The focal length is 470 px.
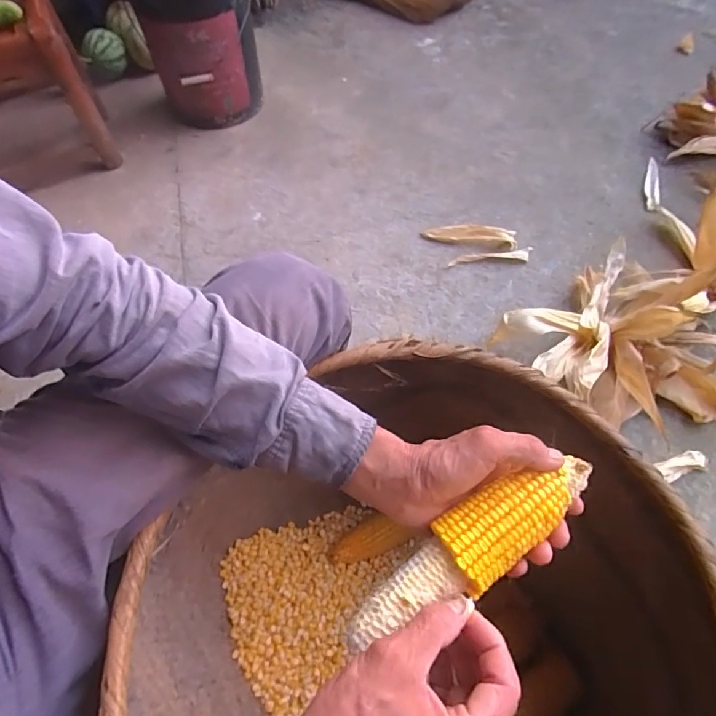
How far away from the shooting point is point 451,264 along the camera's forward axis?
3.437ft

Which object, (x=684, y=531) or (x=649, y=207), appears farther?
(x=649, y=207)

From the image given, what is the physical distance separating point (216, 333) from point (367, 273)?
29.46 inches

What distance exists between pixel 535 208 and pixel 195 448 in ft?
3.67

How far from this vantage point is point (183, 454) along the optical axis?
36.5cm

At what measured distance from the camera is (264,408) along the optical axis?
33.2 cm

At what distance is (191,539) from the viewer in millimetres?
583

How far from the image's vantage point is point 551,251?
1.09 metres

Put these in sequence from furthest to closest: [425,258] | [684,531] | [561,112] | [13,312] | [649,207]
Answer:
[561,112], [649,207], [425,258], [684,531], [13,312]

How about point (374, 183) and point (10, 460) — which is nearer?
point (10, 460)

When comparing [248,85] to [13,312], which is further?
[248,85]

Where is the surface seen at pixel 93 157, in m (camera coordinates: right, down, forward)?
(-0.673, -0.512, 1.209)

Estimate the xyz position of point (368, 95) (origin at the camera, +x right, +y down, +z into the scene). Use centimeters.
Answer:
(3.3, -80.9, 145.9)

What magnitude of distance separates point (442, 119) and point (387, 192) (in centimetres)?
36.8

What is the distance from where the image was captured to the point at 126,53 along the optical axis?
1.42 m

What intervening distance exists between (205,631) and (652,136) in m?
1.58

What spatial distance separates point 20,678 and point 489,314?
34.79 inches

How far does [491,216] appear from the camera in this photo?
3.743 feet

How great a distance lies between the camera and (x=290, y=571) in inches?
27.17

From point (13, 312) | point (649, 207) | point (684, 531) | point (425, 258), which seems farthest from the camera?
point (649, 207)

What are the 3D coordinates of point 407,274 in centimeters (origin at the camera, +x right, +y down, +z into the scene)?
(10.8, -18.4, 103.8)

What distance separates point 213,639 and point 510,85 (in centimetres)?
162.3

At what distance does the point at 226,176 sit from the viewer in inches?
47.85
